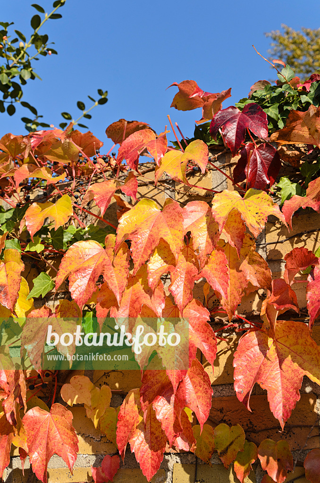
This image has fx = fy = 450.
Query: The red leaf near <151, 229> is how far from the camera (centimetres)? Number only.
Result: 70.8
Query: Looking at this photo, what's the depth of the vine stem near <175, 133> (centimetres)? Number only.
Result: 82.3
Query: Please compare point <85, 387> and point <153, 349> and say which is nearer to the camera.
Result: point <153, 349>
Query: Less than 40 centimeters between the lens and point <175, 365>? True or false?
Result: False.
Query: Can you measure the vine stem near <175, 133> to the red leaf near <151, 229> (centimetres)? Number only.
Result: 21.7
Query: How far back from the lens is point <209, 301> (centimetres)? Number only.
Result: 89.3
